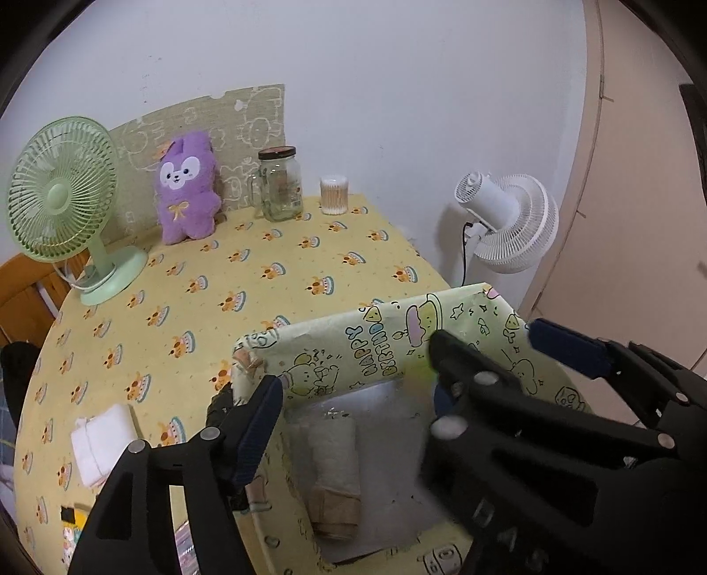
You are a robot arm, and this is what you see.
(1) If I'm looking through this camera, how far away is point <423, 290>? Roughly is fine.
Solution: About 0.35 m.
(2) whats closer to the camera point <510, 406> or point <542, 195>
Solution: Point <510, 406>.
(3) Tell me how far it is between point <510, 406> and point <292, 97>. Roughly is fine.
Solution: About 0.62 m.
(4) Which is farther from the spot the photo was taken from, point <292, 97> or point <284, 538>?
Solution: Point <292, 97>.
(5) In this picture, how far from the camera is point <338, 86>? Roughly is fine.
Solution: About 0.44 m.
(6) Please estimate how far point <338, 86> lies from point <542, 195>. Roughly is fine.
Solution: About 0.54 m.
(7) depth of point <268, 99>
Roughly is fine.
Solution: About 0.41 m.
